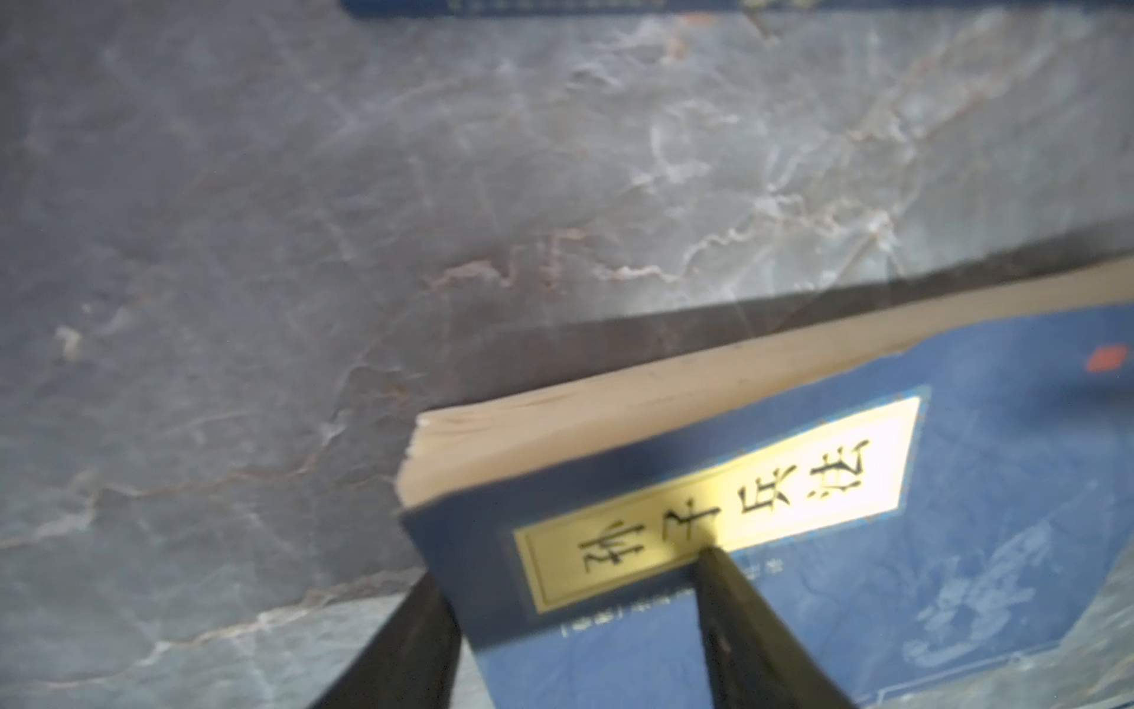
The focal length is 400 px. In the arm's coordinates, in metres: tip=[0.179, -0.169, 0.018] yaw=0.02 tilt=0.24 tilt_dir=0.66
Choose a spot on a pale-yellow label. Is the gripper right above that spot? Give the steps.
Pale-yellow label: at (824, 478)
Spot straight below the gripper: (572, 574)
Offset right in the picture ≈ 0.049 m
Offset up in the picture ≈ 0.029 m
Picture right, in the arm's axes = (cos(yaw), sin(yaw)) = (cos(0.02), sin(0.02)) = (1.000, 0.020)
Picture up, in the arm's axes = (-sin(yaw), cos(yaw)) = (-0.020, 1.000)
Move = offset right · picture right + offset up · picture up = 0.049 · (1.000, 0.020) + 0.029 · (-0.020, 1.000) = (0.048, 0.030) m
Goal = tip + move = (0.179, -0.169) + (0.048, 0.030) = (0.227, -0.139) m
Length of the move = √(0.048² + 0.030²) = 0.057 m
Lined up (within 0.02 m)? 0.057 ≥ 0.02, so no
